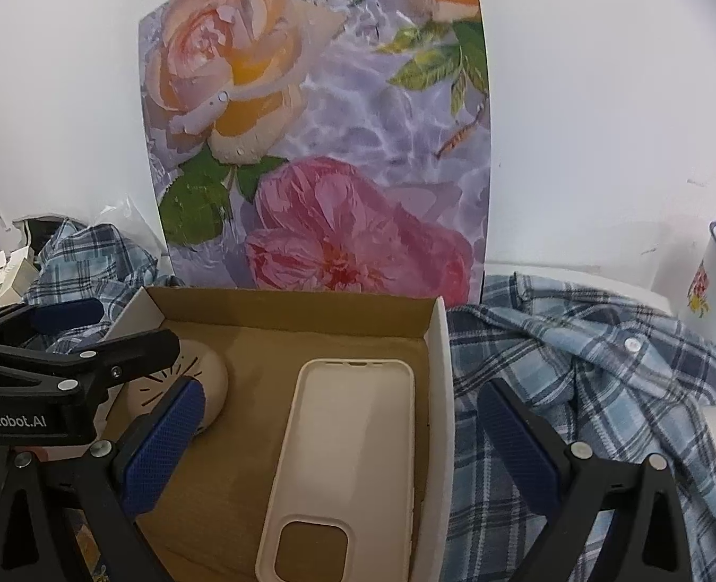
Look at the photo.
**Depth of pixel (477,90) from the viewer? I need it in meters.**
Around 0.151 m

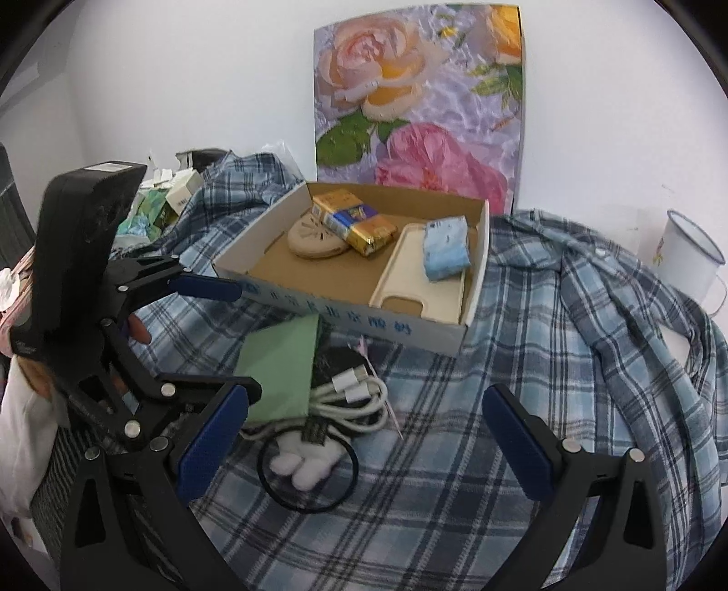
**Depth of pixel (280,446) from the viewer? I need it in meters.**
Around 0.138 m

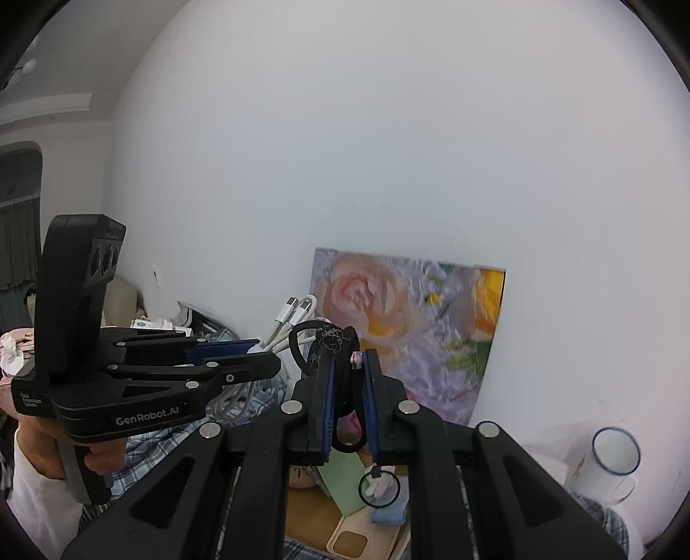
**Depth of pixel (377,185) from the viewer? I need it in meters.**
Around 0.369 m

